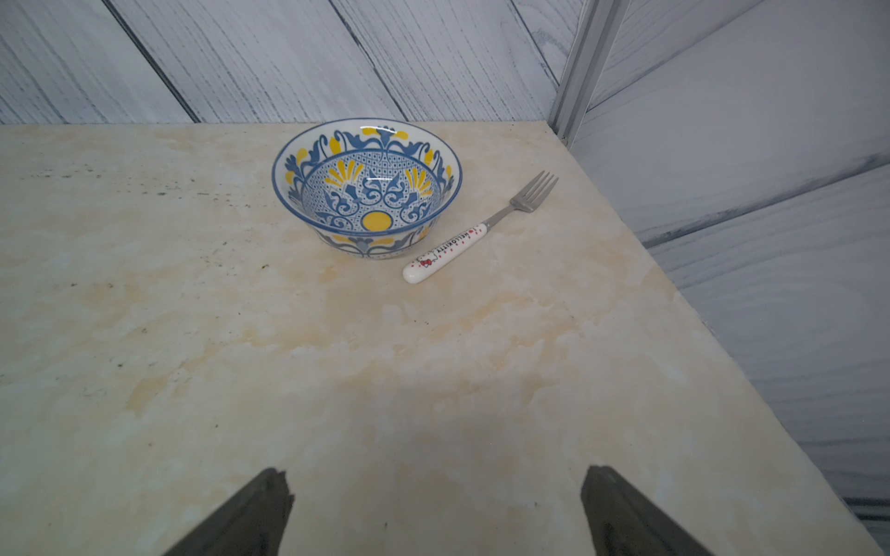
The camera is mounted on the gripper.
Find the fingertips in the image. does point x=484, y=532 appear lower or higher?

lower

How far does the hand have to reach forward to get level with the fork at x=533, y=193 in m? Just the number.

0.234

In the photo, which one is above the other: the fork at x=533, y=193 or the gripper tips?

the fork at x=533, y=193

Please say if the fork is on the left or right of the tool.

right

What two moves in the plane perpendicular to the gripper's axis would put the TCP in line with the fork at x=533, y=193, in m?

right: 0.085; up: 0.032

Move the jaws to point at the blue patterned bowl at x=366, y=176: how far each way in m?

left: 0.059; up: 0.053

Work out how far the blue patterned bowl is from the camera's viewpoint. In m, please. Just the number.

0.241

